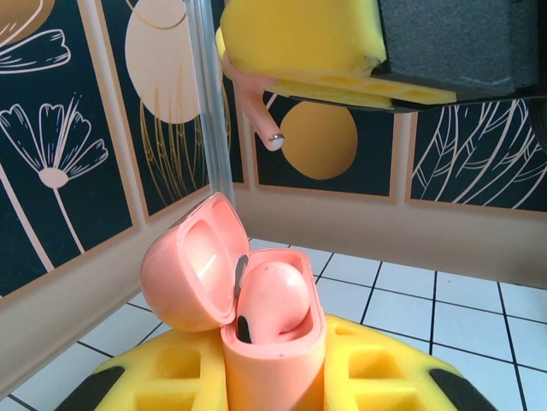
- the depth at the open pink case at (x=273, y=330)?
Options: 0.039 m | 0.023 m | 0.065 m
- 0.065 m
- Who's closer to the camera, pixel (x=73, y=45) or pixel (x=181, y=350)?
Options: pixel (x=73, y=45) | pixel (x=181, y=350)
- pixel (x=181, y=350)
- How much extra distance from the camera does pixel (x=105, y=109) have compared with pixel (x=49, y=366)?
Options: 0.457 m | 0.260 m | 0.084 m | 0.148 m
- 0.084 m
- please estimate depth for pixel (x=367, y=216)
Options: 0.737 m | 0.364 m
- 0.737 m
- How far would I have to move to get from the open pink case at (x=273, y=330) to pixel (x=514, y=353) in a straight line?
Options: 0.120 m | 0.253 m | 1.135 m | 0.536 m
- 0.536 m
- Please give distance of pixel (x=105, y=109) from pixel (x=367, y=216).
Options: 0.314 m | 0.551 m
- 0.551 m
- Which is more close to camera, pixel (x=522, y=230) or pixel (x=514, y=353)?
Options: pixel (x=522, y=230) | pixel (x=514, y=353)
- pixel (x=514, y=353)
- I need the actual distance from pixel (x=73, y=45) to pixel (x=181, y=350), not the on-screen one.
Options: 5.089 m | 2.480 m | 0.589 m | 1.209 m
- 0.589 m
